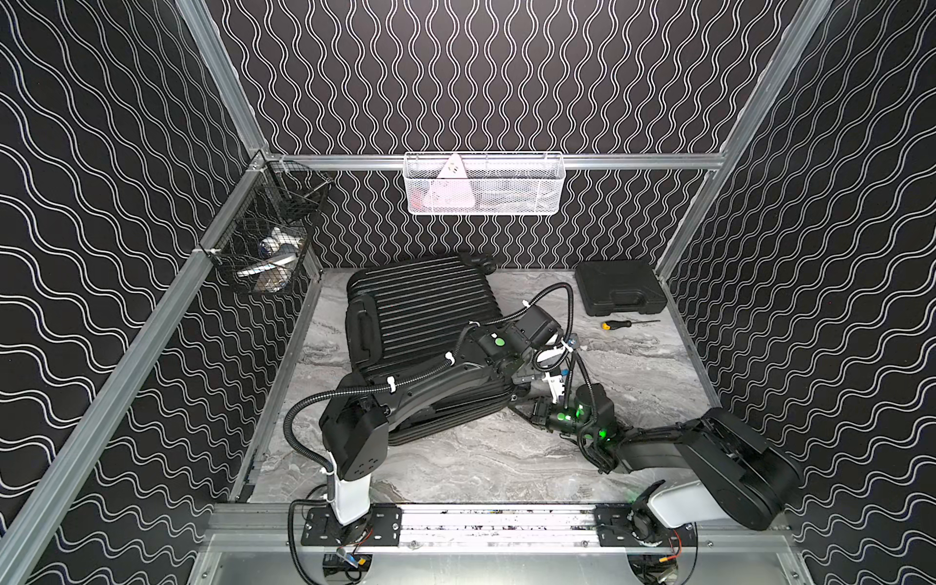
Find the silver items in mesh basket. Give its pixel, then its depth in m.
(279, 251), 0.876 m
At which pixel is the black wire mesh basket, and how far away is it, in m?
(258, 244), 0.853 m
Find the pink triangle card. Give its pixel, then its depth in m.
(452, 188), 0.875 m
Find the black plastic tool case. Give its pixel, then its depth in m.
(628, 285), 1.098 m
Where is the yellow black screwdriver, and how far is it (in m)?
(609, 325), 1.063 m
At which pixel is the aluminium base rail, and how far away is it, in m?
(554, 528), 0.771 m
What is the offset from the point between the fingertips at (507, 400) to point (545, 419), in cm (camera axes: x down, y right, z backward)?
1.8, 7.0, 8.0
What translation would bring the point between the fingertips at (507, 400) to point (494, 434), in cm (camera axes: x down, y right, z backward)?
9.5, -2.7, -5.2
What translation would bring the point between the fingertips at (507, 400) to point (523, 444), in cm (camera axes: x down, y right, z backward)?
11.5, 4.2, -3.7
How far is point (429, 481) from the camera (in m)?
0.82
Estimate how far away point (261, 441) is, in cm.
91.0
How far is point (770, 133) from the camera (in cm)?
82.1
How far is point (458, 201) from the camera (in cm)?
90.0
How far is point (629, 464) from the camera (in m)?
0.64
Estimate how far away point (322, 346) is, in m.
1.04
